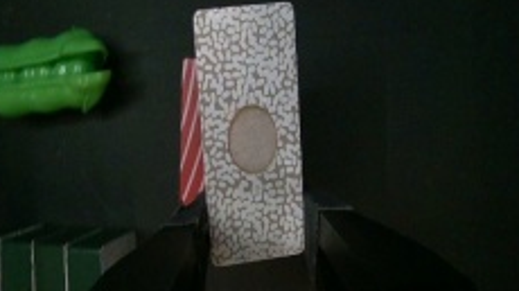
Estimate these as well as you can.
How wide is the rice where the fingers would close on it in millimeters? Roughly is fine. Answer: Roughly 34 mm
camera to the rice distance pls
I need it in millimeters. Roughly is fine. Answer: Roughly 125 mm
